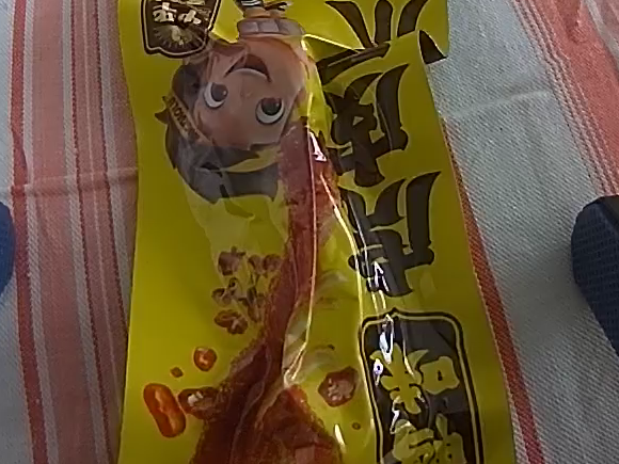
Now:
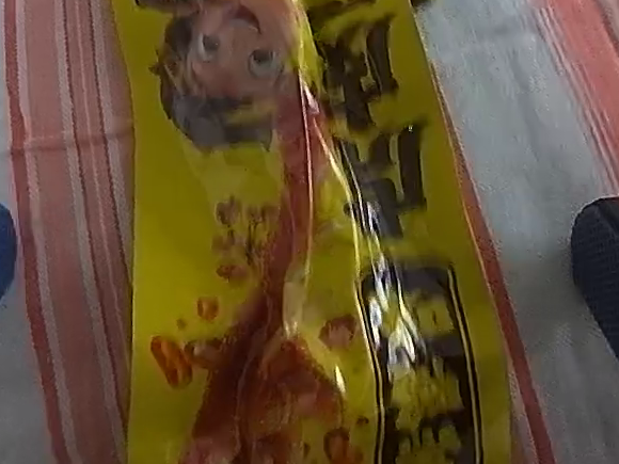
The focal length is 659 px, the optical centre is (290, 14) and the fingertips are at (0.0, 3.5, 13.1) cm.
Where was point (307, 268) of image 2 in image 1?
[309, 319]
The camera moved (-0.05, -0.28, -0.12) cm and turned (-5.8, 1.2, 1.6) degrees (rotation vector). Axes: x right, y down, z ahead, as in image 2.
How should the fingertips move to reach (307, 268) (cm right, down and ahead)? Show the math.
Match in image 1: (309, 319)
Lens distortion: too large to triangulate
Depth: about 9.5 cm
Right of the camera: about 0.3 cm
Down from the camera: about 3.8 cm
From the fingertips = (right, down, depth) - fingertips = (0.3, 3.8, 9.5) - (0.0, 3.5, 13.1) = (0.3, 0.3, -3.6) cm
If I closed now, would that point be between the fingertips? maybe
